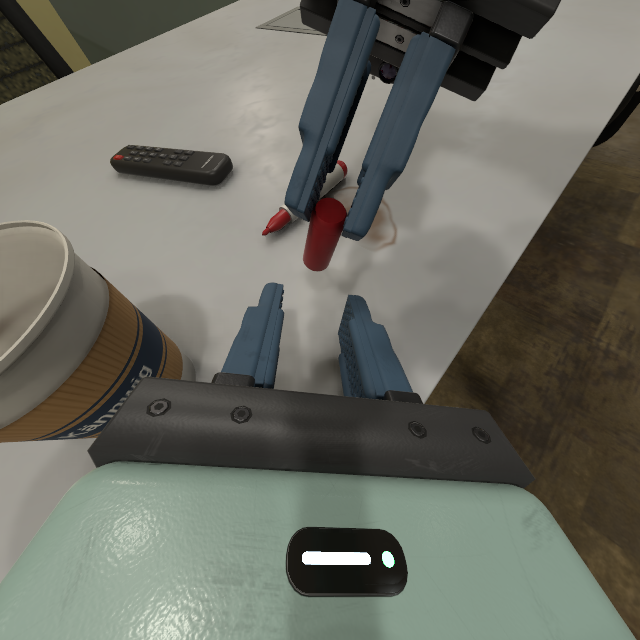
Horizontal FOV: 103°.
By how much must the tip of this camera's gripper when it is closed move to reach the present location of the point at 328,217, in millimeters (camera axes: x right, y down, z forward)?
(9, -43, -30)

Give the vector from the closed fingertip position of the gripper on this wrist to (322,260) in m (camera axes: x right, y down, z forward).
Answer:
(0.006, -0.029, -0.001)

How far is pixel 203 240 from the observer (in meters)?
0.258

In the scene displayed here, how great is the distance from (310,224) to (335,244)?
0.060 feet

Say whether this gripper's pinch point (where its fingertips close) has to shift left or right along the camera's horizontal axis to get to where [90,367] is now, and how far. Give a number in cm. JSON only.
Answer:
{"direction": "left", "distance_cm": 8.7}

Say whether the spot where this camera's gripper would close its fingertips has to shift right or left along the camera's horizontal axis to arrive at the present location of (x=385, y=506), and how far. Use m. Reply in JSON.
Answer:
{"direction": "right", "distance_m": 0.017}

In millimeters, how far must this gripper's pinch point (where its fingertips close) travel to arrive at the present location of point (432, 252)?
128

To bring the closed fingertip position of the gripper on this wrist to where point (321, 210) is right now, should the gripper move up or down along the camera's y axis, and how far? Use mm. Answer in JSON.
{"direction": "up", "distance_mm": 47}

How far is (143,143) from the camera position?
14.96 inches

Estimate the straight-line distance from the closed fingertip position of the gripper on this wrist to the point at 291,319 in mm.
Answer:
51

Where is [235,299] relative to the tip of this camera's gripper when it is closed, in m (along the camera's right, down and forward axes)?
(-0.067, -0.011, 0.063)

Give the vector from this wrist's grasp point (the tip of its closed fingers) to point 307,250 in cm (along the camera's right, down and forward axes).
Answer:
(-0.3, -3.5, -0.3)

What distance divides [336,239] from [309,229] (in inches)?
0.60

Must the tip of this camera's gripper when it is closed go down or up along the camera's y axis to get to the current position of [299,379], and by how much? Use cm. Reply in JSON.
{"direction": "down", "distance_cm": 4.7}

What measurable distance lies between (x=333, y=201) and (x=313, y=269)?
0.153ft

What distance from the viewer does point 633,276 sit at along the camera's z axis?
0.987 meters

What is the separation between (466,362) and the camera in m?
0.905

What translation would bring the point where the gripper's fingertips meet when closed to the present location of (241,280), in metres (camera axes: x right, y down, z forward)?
(-0.065, -0.029, 0.073)

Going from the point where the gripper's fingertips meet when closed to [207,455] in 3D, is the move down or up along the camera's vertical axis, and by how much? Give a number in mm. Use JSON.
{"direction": "down", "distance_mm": 33}

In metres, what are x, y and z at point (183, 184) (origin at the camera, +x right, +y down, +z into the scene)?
(-0.168, -0.167, 0.313)
